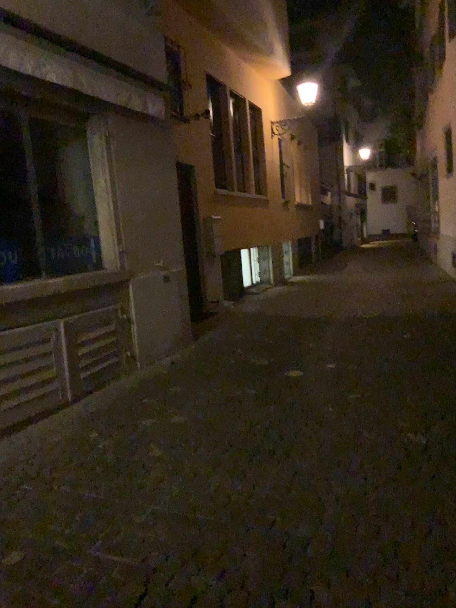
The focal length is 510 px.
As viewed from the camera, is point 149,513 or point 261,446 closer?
point 149,513

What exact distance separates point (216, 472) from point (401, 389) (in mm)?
1962

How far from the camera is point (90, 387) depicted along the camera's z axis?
188 inches

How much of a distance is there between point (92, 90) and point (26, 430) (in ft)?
9.80

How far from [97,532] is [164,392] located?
2.12 m

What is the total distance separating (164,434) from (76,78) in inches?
121

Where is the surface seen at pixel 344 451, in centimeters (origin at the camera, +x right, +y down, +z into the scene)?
(77, 102, 334)

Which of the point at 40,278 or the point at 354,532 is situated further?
the point at 40,278

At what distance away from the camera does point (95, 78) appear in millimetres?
4582

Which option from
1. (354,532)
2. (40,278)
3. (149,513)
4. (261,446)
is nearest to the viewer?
(354,532)

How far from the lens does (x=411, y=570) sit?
220 centimetres

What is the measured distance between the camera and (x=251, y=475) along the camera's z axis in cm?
308

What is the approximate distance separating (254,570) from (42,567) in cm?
97

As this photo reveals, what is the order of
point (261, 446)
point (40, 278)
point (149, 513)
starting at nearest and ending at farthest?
point (149, 513) < point (261, 446) < point (40, 278)

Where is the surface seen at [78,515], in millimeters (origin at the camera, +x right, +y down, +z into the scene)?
(-795, 1167, 2707)

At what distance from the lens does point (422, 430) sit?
11.6 ft

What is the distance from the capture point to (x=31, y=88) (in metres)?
4.14

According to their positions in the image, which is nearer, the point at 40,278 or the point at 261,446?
the point at 261,446

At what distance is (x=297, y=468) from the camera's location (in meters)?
3.14

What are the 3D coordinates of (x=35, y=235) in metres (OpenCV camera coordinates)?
(-1.68, -0.55, 4.45)

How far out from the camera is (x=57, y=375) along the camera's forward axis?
4.33 metres

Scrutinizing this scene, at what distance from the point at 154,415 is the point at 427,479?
2.10 meters

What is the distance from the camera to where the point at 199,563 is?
2.31 metres
